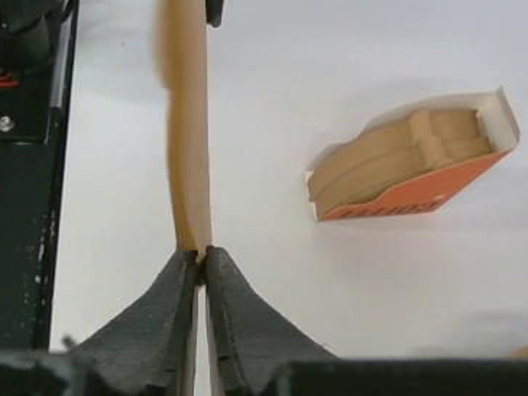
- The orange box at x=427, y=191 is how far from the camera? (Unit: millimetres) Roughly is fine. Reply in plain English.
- Approximately 487 millimetres.
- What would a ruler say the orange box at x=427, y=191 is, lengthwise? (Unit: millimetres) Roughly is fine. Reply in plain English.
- Around 181 millimetres, longest side.
